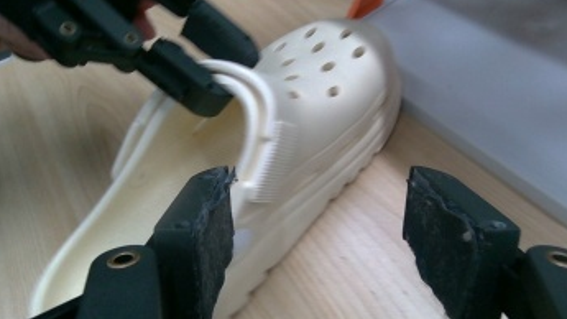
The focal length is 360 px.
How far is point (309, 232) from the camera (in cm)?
22.5
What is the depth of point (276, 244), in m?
0.199
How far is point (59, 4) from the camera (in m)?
0.139
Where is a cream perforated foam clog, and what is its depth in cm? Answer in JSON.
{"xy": [301, 129], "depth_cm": 17.0}
